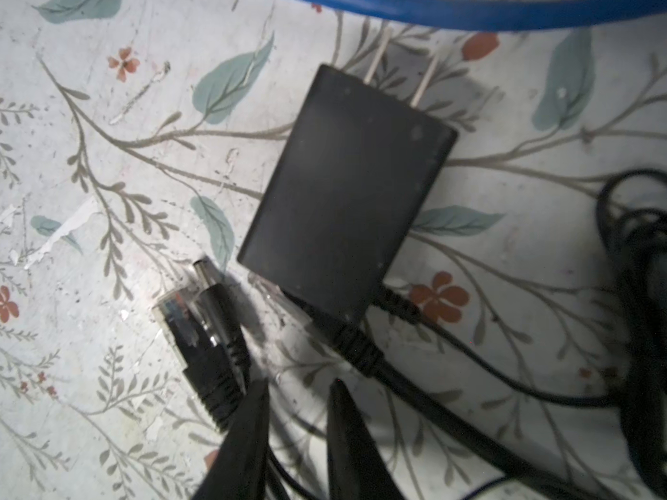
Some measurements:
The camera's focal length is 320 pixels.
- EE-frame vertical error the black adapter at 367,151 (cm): 6.6 up
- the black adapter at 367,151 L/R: right
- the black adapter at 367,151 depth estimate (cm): 7.3
